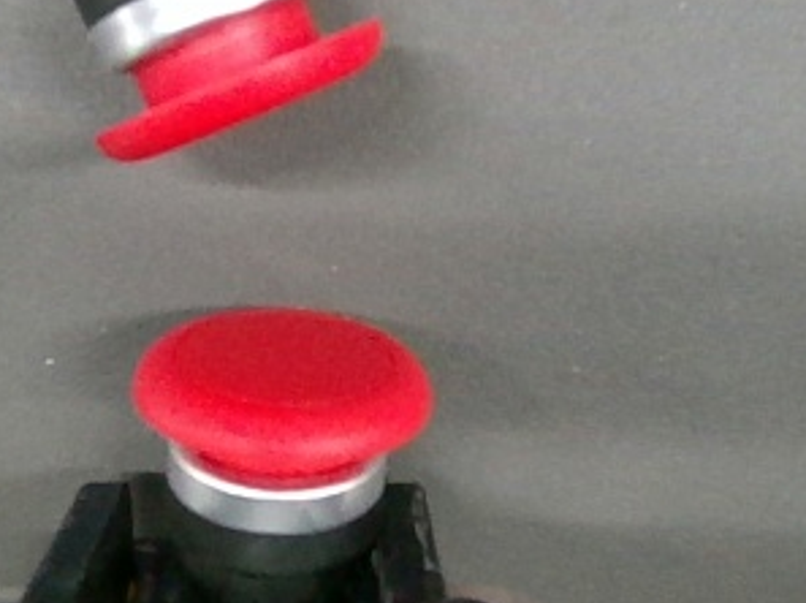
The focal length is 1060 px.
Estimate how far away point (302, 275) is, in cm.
15.9
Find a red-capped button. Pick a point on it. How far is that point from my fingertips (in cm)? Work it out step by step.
Where the fingertips would meet: pixel (254, 589), depth ≈ 16.4 cm
Red-capped button: pixel (286, 397), depth ≈ 13.3 cm
Ahead = object depth - fingertip depth = 13.3 - 16.4 = -3.1 cm
Right of the fingertips ≈ 0.6 cm
Down from the fingertips ≈ -3.6 cm
Straight-line distance = sqrt(ahead^2 + right^2 + down^2) = sqrt((-3.1)^2 + 0.6^2 + (-3.6)^2) = 4.8 cm
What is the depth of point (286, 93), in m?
0.121
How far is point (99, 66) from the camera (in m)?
0.152
